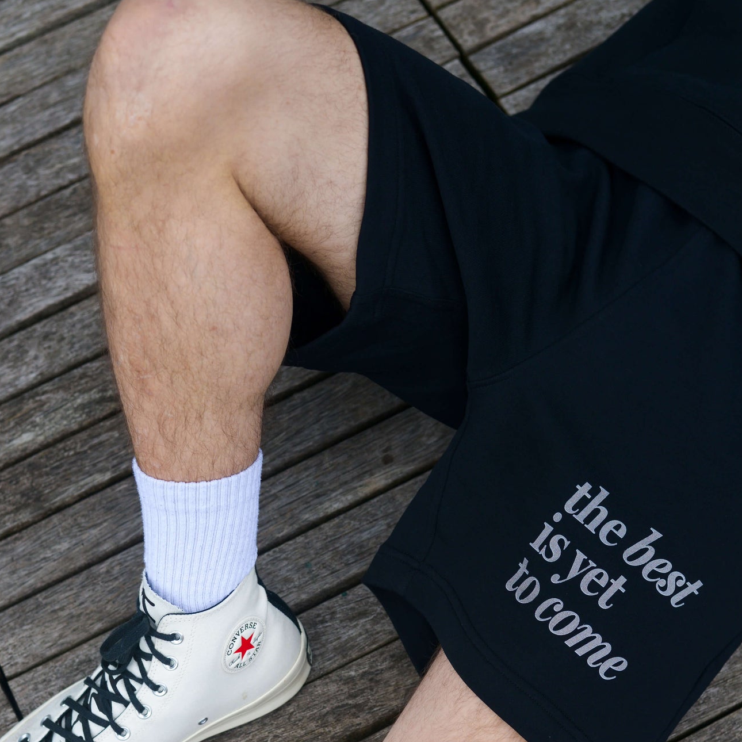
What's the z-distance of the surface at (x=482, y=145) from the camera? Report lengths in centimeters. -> 82.8 cm
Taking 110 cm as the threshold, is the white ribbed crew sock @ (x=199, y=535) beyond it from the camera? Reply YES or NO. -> NO
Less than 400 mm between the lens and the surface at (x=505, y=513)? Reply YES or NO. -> NO
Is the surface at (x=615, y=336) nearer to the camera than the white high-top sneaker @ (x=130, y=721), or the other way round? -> the surface at (x=615, y=336)
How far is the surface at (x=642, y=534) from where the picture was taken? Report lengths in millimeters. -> 810 mm
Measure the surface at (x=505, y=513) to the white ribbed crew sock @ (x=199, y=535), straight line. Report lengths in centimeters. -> 20.3 cm
